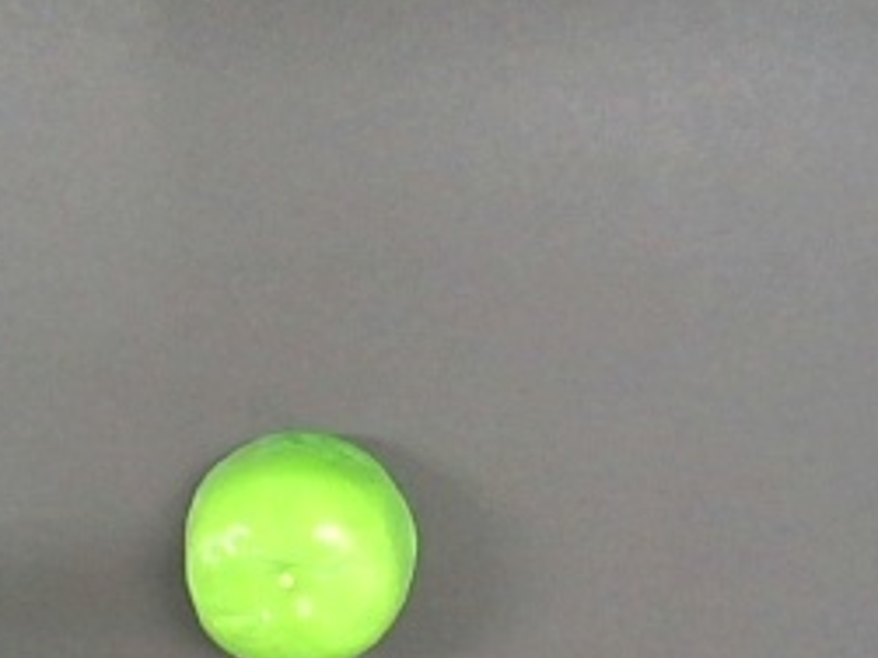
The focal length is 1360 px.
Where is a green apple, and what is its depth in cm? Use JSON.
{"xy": [299, 554], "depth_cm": 41.4}
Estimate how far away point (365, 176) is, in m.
0.457
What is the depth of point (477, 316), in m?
0.467
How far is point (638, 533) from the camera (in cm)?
48.2
